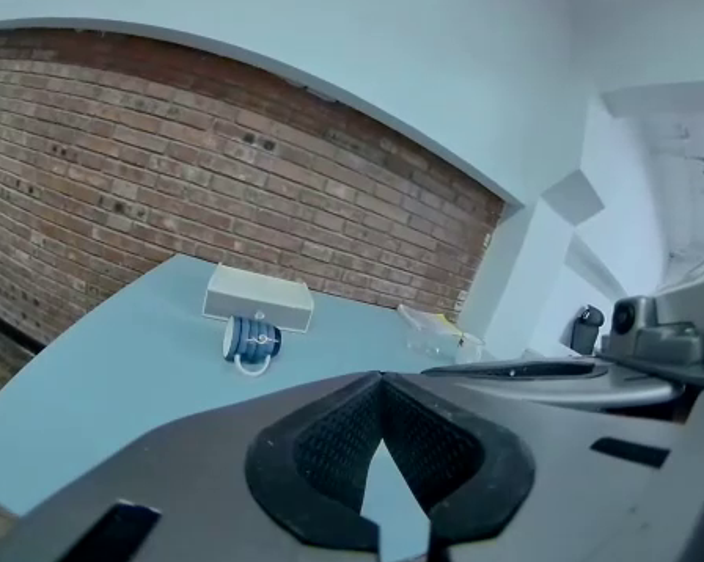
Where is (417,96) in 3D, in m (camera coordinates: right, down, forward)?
(0.203, -0.600, 0.620)

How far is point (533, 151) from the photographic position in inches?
30.98

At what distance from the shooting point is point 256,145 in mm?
680

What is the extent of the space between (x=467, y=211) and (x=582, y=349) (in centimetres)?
179.9

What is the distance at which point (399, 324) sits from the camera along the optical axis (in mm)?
868

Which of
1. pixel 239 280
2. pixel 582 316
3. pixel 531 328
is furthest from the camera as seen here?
pixel 582 316

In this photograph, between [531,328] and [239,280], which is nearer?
[239,280]

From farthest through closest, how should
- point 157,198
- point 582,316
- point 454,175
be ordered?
point 582,316 > point 454,175 > point 157,198

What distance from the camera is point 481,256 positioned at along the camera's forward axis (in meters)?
1.061

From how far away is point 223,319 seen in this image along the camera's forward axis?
49.8 cm

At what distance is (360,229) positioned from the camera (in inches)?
34.06

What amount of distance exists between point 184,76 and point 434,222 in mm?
1078

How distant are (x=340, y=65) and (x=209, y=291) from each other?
70.8cm

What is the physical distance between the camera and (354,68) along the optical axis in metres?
0.551

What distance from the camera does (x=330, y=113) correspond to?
2.293ft

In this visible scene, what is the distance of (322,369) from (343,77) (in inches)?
30.80

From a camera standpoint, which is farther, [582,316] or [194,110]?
[582,316]

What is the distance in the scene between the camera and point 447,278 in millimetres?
1042

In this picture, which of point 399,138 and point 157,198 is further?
point 399,138

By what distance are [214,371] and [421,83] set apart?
94.9 centimetres

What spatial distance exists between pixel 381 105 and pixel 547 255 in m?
1.012

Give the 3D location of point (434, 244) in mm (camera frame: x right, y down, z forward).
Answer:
(353, -156, 967)

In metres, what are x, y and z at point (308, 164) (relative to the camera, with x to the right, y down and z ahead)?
(-0.152, -0.393, 0.742)
